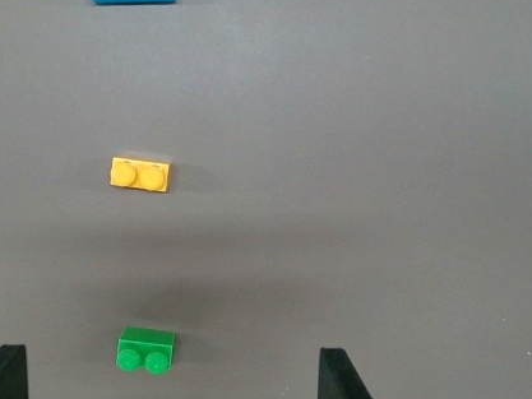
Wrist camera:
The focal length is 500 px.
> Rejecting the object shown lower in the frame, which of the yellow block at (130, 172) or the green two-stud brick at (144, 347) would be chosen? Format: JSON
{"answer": "the yellow block"}
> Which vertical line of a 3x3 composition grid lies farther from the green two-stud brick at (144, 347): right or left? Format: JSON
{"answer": "right"}
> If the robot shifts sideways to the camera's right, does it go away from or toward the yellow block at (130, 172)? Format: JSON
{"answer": "away from"}
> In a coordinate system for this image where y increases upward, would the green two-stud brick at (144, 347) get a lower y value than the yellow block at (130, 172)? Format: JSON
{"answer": "yes"}
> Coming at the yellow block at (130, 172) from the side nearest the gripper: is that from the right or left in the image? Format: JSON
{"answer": "right"}
